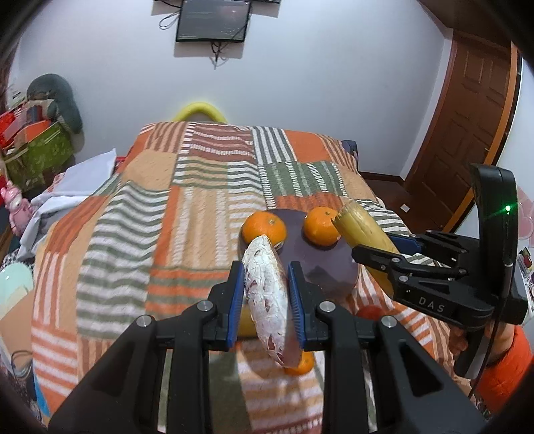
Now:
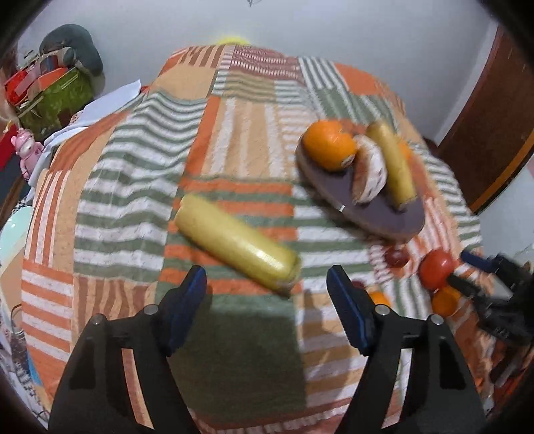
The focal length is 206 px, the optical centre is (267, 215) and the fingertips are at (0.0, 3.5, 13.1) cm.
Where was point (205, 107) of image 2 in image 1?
[167, 199]
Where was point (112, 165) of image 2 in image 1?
[99, 256]
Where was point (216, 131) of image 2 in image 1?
[176, 225]
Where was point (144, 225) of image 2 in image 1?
[128, 305]
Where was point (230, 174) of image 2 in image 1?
[186, 265]
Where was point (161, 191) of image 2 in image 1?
[138, 280]
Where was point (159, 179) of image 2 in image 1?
[135, 270]
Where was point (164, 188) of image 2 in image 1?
[140, 278]
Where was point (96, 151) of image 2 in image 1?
[84, 240]
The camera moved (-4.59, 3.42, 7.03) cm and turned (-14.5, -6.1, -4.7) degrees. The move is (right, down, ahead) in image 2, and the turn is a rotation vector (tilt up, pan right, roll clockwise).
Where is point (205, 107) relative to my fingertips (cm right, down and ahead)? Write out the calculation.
Same point in image 1: (167, 199)
Lens distortion: too large to triangulate
Depth by eye ≈ 27.0 cm
Right of the camera ≈ -9.5 cm
Down from the camera ≈ -16.2 cm
Offset = (right, down, depth) − fingertips = (-9.5, -16.2, 27.0) − (0.0, 3.5, 13.1) = (-9.5, -19.7, 13.9) cm
Between the fingers? no
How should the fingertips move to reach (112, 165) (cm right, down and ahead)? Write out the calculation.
Same point in image 1: (99, 256)
Lens distortion: too large to triangulate
Depth by eye ≈ 16.7 cm
Right of the camera ≈ -16.4 cm
Down from the camera ≈ -5.3 cm
Offset = (right, down, depth) − fingertips = (-16.4, -5.3, 16.7) − (0.0, 3.5, 13.1) = (-16.4, -8.8, 3.6) cm
Between the fingers? no
